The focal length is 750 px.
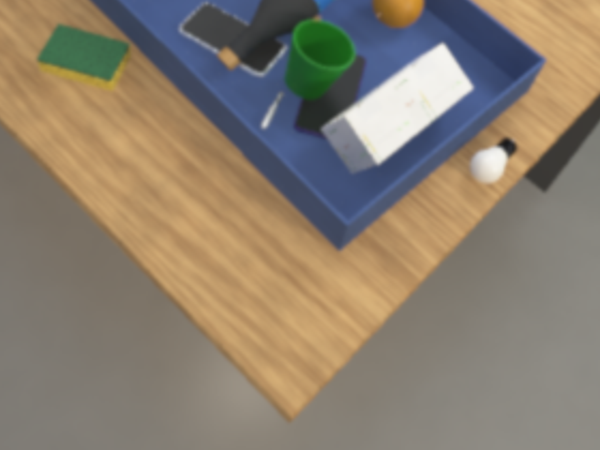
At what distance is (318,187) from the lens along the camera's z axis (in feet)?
3.214

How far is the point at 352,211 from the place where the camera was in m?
0.969

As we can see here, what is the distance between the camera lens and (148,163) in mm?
975

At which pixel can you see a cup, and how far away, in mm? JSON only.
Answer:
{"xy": [320, 50], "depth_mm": 1024}

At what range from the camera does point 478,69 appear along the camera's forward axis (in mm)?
1095

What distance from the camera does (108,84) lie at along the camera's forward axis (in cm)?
100.7

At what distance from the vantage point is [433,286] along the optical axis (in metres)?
1.625

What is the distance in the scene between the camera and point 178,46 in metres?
1.062
